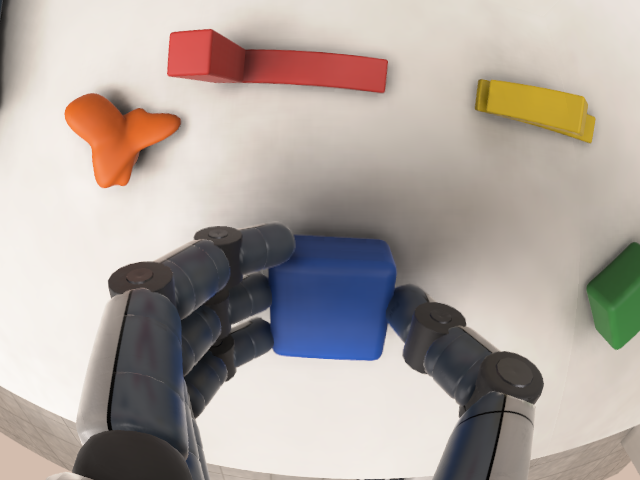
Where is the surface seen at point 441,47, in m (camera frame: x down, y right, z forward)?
(-0.079, 0.050, 0.114)

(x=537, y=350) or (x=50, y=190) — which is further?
(x=537, y=350)

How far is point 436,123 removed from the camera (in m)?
0.13

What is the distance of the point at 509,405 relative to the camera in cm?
6.8

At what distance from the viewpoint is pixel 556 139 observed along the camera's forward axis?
12.5 centimetres

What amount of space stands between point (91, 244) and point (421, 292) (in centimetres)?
17.0

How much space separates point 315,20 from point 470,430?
0.15 meters

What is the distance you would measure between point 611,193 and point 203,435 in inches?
12.67

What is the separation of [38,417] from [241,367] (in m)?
2.86

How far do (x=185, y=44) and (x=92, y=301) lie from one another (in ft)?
0.55

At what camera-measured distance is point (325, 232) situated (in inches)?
5.80

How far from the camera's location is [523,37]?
108mm

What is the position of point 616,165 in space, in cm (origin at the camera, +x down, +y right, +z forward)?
(-4.1, 16.3, 12.7)

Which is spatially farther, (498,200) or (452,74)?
(498,200)

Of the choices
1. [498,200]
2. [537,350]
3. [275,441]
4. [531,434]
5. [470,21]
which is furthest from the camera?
[275,441]

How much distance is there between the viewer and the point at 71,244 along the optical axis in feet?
0.51

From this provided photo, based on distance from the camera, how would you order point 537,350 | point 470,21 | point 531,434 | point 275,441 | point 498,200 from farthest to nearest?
point 275,441, point 537,350, point 498,200, point 470,21, point 531,434

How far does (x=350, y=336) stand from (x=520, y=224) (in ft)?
0.33

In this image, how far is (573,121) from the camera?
0.09 meters

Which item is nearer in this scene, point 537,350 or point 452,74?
point 452,74

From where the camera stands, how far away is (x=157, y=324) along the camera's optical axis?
0.198 ft

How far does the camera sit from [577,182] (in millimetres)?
132

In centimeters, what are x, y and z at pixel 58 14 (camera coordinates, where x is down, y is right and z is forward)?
(-11.6, -13.4, 10.3)
